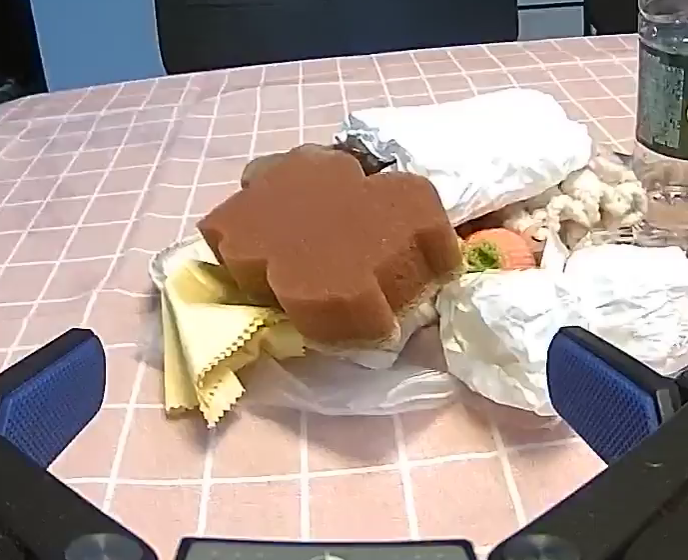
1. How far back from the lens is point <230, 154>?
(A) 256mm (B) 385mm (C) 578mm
(C)
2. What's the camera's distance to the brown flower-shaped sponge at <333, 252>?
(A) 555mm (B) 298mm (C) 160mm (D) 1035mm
(B)
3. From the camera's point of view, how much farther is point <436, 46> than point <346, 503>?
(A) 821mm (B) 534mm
(B)
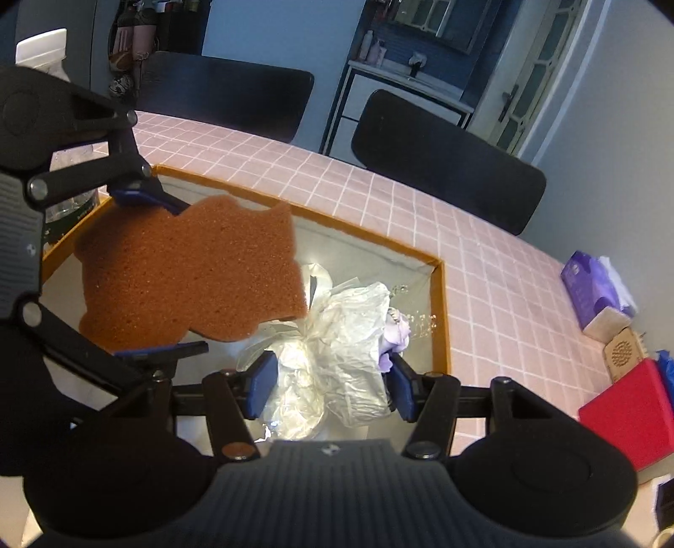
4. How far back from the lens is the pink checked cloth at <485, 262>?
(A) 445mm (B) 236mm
(A)
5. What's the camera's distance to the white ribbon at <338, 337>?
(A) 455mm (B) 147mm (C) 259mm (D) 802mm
(B)
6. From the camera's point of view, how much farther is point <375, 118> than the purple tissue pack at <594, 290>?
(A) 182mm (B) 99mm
(A)
